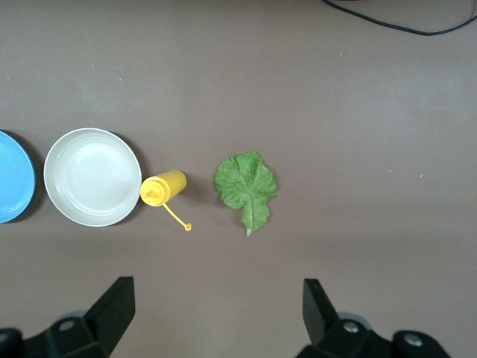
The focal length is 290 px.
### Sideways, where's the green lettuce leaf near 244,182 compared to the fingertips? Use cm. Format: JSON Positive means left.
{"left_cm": -2.2}

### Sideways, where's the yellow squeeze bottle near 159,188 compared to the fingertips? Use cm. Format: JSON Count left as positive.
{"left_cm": 11.0}

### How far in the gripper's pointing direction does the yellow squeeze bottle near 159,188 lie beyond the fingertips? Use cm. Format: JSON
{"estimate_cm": 28.2}

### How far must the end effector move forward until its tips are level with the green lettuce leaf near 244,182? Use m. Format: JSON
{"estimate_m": 0.412}

